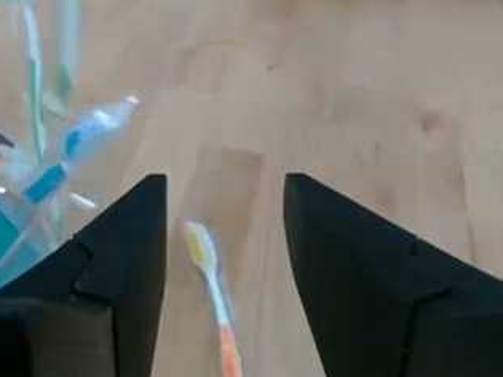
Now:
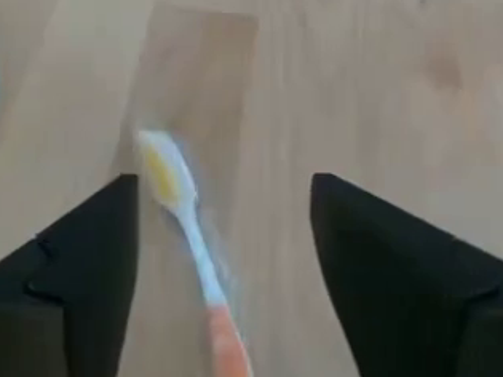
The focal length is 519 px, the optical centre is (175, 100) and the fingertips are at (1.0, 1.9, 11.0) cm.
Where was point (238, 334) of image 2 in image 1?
[235, 345]
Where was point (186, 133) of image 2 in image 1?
[214, 226]
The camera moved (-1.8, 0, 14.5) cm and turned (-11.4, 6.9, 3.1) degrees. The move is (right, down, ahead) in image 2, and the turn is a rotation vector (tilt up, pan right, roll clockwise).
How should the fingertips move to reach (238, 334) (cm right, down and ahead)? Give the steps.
Match in image 1: (235, 345)
Lens distortion: small
Corrected for the turn = (235, 345) rotated by (11.4, -6.9, -3.1) degrees = (180, 225)
Parallax in y = 225 − 334 = -109 px
Pixels from centre = 225 − 100 = 125 px
Depth = (focal length × move down − pixels from centre × move ahead) ÷ parallax = (519 × 0 − 125 × 14.5) ÷ (-109) = (0 − 1812.5) ÷ (-109) = -1812.5 ÷ (-109) = 16.6 cm
Right of the camera = (x − centre x) × depth ÷ focal length = (238 − 175) × 16.6 ÷ 519 = 2.0 cm
Down from the camera = (y − centre y) × depth ÷ focal length = (334 − 100) × 16.6 ÷ 519 = 7.5 cm
From the fingertips = (right, down, depth) − fingertips = (2.0, 7.5, 16.6) − (1.0, 1.9, 11.0) = (1.0, 5.6, 5.6) cm
Would closing now pinch that exact spot? no
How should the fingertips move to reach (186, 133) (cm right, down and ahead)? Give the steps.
Match in image 1: (214, 226)
Lens distortion: small
Corrected for the turn = (214, 226) rotated by (11.4, -6.9, -3.1) degrees = (155, 120)
Parallax in x = 155 − 186 = -31 px
Pixels from centre = 155 − 175 = -20 px
Depth = (focal length × move right − pixels from centre × move ahead) ÷ parallax = (519 × (-1.8) − (-20) × 14.5) ÷ (-31) = (-934.2 − (-290)) ÷ (-31) = -644.2 ÷ (-31) = 20.8 cm
Right of the camera = (x − centre x) × depth ÷ focal length = (186 − 175) × 20.8 ÷ 519 = 0.4 cm
Down from the camera = (y − centre y) × depth ÷ focal length = (133 − 100) × 20.8 ÷ 519 = 1.3 cm
From the fingertips = (right, down, depth) − fingertips = (0.4, 1.3, 20.8) − (1.0, 1.9, 11.0) = (-0.6, -0.6, 9.8) cm
Would closing now pinch that exact spot? no
